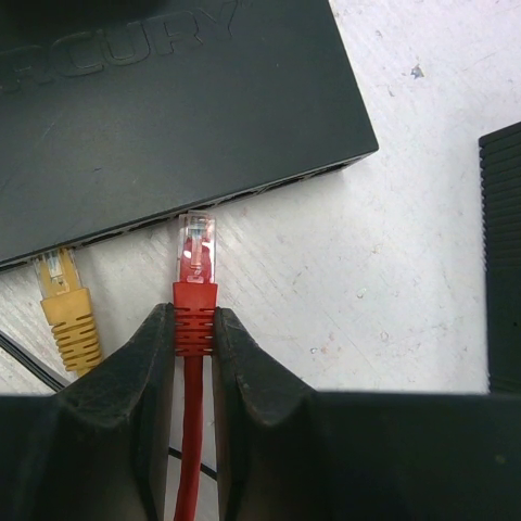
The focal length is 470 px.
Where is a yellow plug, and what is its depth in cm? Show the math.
Pixel: (66, 297)
Endpoints: (48, 320), (91, 304)
Apparent span = √((91 - 48)² + (320 - 304)²) = 46 px
True span ≈ 1.2 cm
Distance = focal length · true span / apparent span = 470 · 1.2 / 46 = 12.3 cm
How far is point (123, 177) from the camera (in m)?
0.130
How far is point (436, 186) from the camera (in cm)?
17.3
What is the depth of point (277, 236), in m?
0.162
